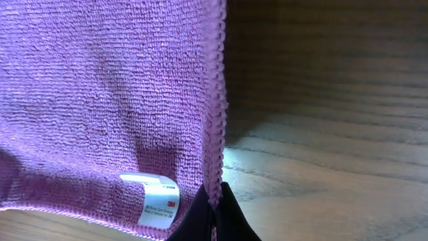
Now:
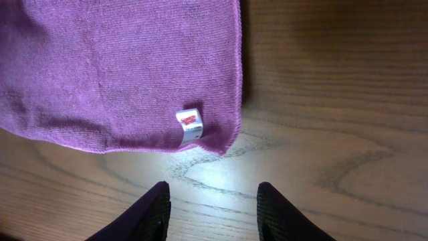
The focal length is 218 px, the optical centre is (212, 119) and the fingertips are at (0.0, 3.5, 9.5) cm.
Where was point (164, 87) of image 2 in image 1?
[100, 106]
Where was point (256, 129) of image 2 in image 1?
[273, 169]
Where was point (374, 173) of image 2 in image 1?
out of view
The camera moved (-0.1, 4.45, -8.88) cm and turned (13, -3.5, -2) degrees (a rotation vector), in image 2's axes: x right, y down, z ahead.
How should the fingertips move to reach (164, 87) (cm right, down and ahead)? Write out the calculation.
Match in image 1: (100, 106)
Lens distortion: small
With the camera's turn undone = (100, 106) rotated by (-13, 3.5, 2) degrees = (115, 152)
Shift in y = 152 - 87 = 65 px
Pixels from centre = 152 - 119 = 33 px
Depth = (focal length · move down - pixels from centre · move ahead) / shift = (218 · 4.45 - 33 · (-8.88)) / 65 = (970.1 - (-293.04)) / 65 = 1263.14 / 65 = 19.4 cm
Right of the camera = (x - centre x) · depth / focal length = (164 - 212) · 19.4 / 218 = -4.3 cm
Down from the camera = (y - centre y) · depth / focal length = (87 - 119) · 19.4 / 218 = -2.8 cm
Offset = (right, down, depth) - fingertips = (-4.3, -2.8, 19.4) - (0.0, 3.5, 9.5) = (-4.3, -6.3, 9.9) cm
Between the fingers? no
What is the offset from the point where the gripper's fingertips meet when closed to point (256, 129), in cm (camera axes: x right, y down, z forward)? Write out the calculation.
Match in image 1: (273, 169)
Lens distortion: small
With the camera's turn undone = (273, 169) rotated by (-13, 3.5, 2) degrees = (291, 229)
Shift in y = 229 - 129 = 100 px
Pixels from centre = 229 - 119 = 110 px
Depth = (focal length · move down - pixels from centre · move ahead) / shift = (218 · 4.45 - 110 · (-8.88)) / 100 = (970.1 - (-976.8)) / 100 = 1946.9 / 100 = 19.5 cm
Right of the camera = (x - centre x) · depth / focal length = (256 - 212) · 19.5 / 218 = 3.9 cm
Down from the camera = (y - centre y) · depth / focal length = (129 - 119) · 19.5 / 218 = 0.9 cm
Offset = (right, down, depth) - fingertips = (3.9, 0.9, 19.5) - (0.0, 3.5, 9.5) = (3.9, -2.6, 10.0) cm
Between the fingers? no
